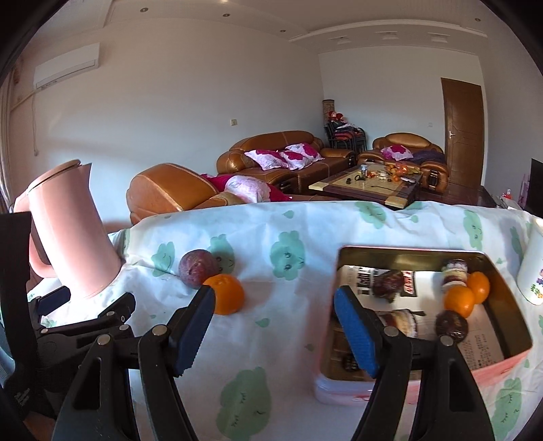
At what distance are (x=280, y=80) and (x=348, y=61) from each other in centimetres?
174.1

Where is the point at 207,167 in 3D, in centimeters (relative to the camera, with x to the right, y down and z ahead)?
(-84.4, -84.2, 246.0)

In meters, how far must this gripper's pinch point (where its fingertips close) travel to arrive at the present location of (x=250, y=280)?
0.128

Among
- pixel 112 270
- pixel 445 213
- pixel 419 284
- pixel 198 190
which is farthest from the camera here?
pixel 198 190

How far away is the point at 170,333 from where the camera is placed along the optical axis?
6.8 cm

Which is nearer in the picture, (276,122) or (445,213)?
(445,213)

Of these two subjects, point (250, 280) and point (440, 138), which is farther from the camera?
point (440, 138)

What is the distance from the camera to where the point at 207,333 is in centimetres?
18.7

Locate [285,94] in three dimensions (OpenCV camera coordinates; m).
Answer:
(0.206, -2.427, 3.045)

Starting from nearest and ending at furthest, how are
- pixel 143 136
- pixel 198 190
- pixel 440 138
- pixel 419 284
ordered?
pixel 419 284 < pixel 198 190 < pixel 143 136 < pixel 440 138

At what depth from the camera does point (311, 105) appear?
141.53 inches

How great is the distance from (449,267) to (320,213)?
0.177 m

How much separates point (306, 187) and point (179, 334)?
7.916 feet

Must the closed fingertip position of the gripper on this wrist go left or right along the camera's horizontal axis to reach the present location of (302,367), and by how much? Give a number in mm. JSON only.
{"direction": "right", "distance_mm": 23}

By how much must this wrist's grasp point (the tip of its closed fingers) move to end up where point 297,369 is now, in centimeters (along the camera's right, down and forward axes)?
(1.8, 7.5, 1.5)

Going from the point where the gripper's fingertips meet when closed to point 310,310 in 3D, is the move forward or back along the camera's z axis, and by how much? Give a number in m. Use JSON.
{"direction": "forward", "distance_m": 0.070}

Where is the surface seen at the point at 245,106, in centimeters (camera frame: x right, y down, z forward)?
(-40.3, -184.1, 259.1)

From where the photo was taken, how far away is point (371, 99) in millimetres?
3221

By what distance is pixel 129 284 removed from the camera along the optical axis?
0.815 ft

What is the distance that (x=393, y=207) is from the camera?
1213 mm

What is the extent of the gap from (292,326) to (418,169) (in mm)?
3195

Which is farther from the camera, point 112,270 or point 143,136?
point 143,136

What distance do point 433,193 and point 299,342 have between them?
3366 millimetres

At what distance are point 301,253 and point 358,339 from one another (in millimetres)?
178

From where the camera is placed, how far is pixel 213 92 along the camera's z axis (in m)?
2.170

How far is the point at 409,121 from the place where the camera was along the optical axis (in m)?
2.942

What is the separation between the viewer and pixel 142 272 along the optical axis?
27.1 cm
